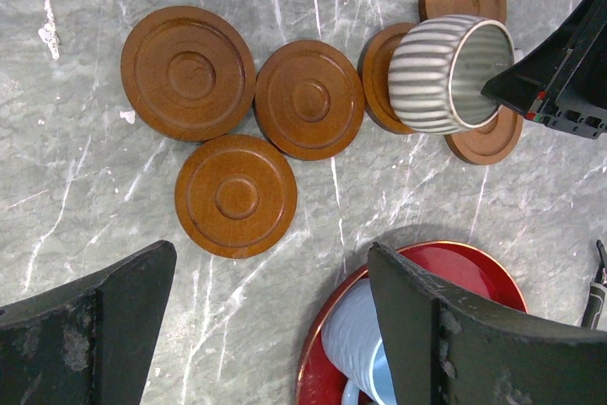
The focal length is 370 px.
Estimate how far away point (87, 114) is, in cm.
28.8
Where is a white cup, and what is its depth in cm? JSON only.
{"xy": [352, 345], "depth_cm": 30.7}
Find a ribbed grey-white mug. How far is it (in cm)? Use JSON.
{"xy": [454, 51], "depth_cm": 28.2}
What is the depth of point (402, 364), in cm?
10.6
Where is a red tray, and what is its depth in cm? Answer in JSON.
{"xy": [454, 261], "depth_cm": 40.9}
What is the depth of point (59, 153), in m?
0.285
